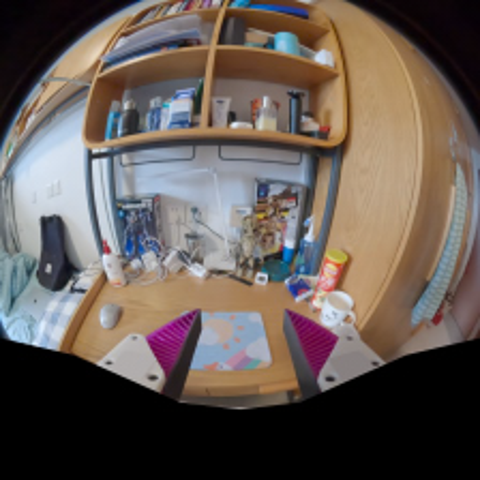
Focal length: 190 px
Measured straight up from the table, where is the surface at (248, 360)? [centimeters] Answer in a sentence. Its height is 0.0 cm.
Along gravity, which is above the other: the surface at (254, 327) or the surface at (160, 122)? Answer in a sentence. The surface at (160, 122) is higher.
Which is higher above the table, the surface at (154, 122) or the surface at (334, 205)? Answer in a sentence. It's the surface at (154, 122).
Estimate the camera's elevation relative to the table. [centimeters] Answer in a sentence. It's 47.2 cm up.
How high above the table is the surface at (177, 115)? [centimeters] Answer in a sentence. Its height is 58.9 cm.
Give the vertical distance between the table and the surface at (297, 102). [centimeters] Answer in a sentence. Its height is 65.6 cm.
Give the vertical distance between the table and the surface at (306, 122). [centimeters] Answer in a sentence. It's 59.6 cm up.
